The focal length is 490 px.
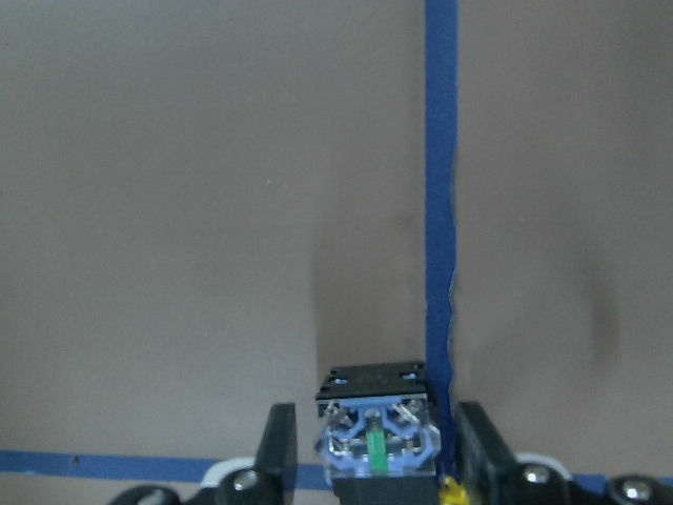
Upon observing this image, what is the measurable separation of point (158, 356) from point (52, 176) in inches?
2.94

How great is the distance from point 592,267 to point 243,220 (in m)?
0.114

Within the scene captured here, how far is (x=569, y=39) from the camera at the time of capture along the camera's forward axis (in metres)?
0.144

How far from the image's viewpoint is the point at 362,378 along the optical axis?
0.154m

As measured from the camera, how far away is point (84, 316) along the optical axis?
0.590 ft

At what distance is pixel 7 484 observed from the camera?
0.195 m

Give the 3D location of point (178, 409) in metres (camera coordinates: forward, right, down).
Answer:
(0.179, -0.059, 0.057)

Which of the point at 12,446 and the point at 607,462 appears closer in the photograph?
the point at 607,462

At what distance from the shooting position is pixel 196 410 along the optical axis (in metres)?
0.179

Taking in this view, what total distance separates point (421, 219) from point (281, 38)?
0.073 meters

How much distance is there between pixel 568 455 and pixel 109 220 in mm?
176

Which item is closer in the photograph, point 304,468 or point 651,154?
point 651,154

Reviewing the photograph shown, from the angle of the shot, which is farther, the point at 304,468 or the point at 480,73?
the point at 304,468

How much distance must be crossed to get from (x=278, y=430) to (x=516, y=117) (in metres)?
0.117

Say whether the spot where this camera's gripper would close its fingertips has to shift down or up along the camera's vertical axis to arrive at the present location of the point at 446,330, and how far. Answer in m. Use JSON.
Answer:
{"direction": "up", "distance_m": 0.032}

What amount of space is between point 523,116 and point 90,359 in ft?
0.566

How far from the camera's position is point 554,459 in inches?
6.38

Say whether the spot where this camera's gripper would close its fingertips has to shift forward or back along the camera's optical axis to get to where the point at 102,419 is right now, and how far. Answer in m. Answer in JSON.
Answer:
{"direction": "forward", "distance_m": 0.024}

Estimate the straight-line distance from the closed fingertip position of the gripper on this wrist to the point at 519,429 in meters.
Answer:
0.049

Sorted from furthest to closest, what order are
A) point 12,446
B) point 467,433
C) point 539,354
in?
point 12,446
point 539,354
point 467,433

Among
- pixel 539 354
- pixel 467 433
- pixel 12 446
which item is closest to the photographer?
pixel 467 433

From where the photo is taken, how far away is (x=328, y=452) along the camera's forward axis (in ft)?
0.462

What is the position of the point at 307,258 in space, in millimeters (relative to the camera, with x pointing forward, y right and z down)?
(165, -10, 1)

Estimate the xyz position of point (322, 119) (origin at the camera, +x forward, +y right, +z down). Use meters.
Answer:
(0.158, -0.005, -0.043)

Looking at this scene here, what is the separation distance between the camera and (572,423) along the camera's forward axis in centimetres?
16.0

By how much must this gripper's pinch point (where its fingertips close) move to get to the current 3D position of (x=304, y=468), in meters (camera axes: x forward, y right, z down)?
(0.015, -0.024, 0.019)

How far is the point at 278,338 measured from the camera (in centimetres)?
17.0
